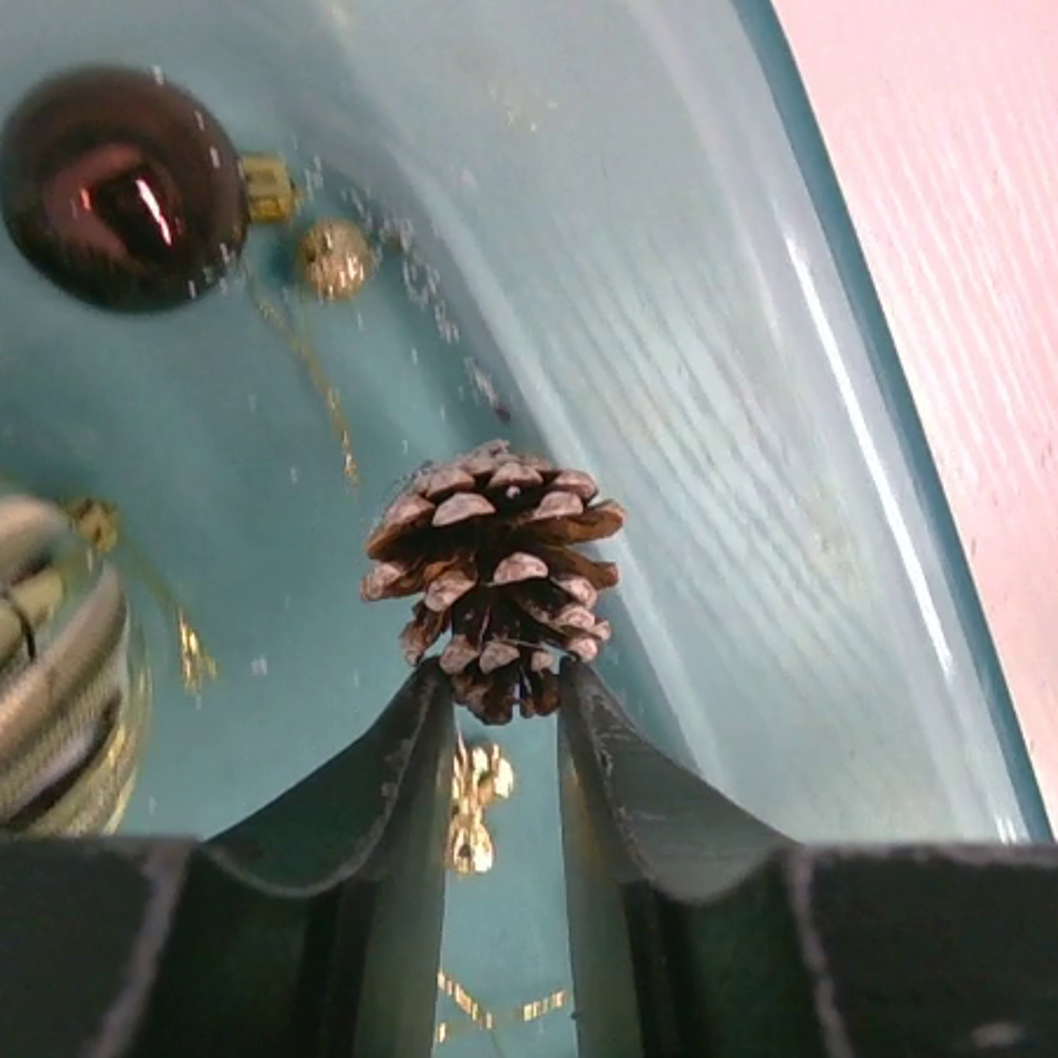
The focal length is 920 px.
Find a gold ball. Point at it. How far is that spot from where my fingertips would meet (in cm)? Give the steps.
Where the fingertips would meet: at (506, 677), depth ~ 14.9 cm
Gold ball: at (335, 258), depth ~ 16.3 cm
Ahead = object depth - fingertip depth = 16.3 - 14.9 = 1.4 cm
Right of the fingertips ~ -3.1 cm
Down from the fingertips ~ -7.3 cm
Straight-line distance = sqrt(ahead**2 + right**2 + down**2) = sqrt(1.4**2 + (-3.1)**2 + (-7.3)**2) = 8.1 cm
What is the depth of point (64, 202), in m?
0.132
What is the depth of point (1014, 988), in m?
0.031
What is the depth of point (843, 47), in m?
0.182
